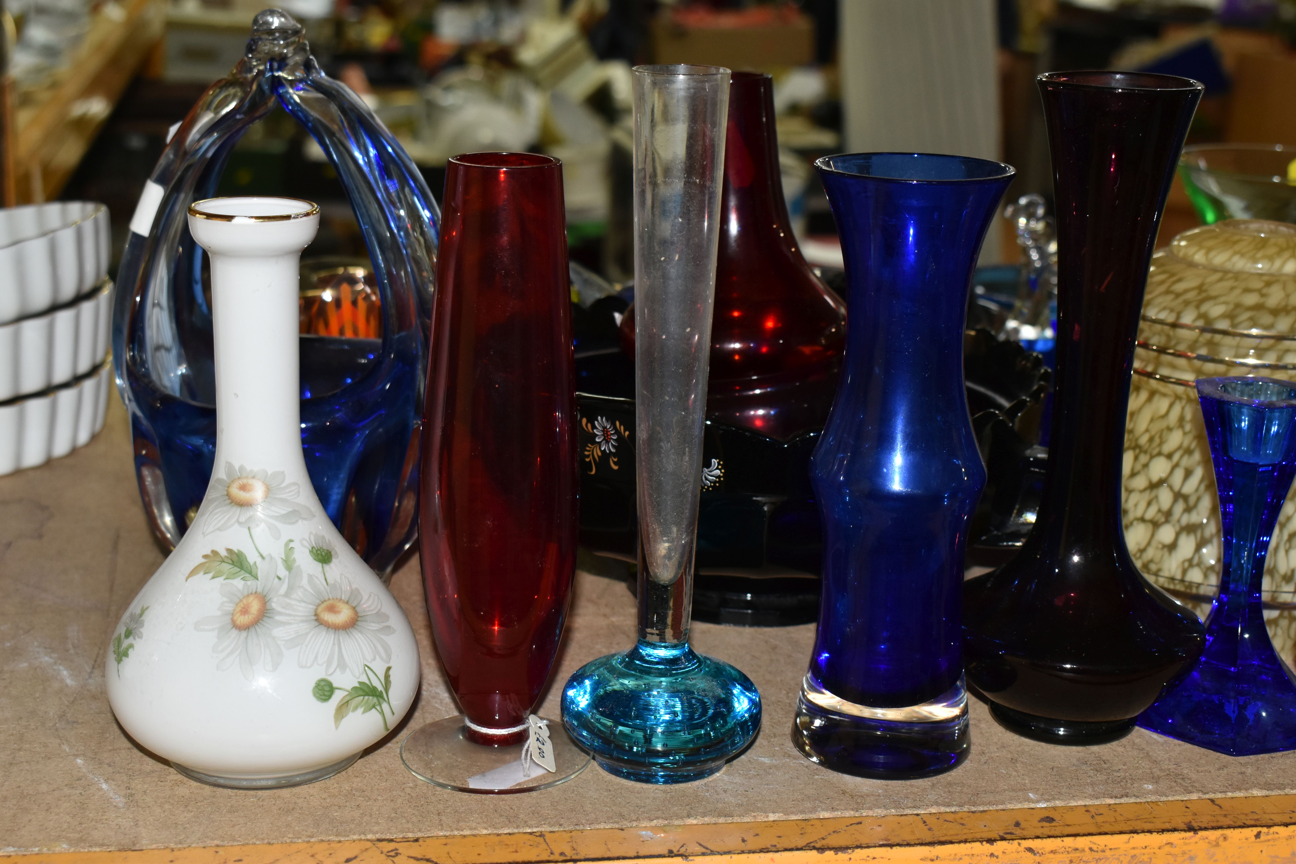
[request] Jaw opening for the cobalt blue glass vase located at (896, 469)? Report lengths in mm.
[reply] 53 millimetres.
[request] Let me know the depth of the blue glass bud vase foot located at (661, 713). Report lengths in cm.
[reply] 62.1 centimetres.
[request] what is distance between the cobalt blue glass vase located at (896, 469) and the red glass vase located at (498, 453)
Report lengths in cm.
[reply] 12.1 centimetres.
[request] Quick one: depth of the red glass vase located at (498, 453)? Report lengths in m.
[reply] 0.590 metres.
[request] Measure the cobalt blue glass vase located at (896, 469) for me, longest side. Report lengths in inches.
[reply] 7.5 inches.
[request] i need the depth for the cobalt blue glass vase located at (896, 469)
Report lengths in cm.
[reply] 59.1 centimetres.
